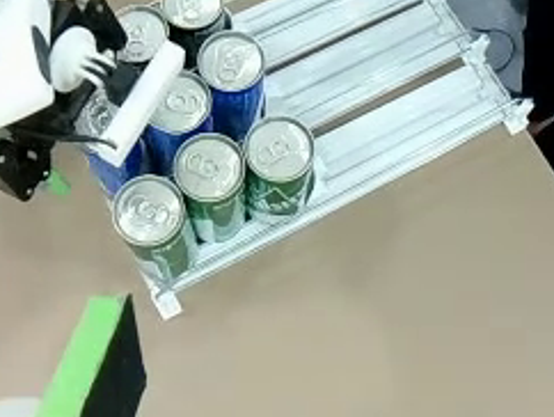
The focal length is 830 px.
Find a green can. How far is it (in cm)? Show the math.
Location: (149, 214)
Edges: (130, 245), (184, 210)
Size in the image = sqrt((184 - 130)^2 + (245 - 210)^2) = 64 px
Real size: about 4.5 cm
Distance = focal length * real size / size in the image = 830 * 4.5 / 64 = 58.4 cm
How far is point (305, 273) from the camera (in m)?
0.697
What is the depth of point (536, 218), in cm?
73.6
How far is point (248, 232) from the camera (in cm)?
70.0
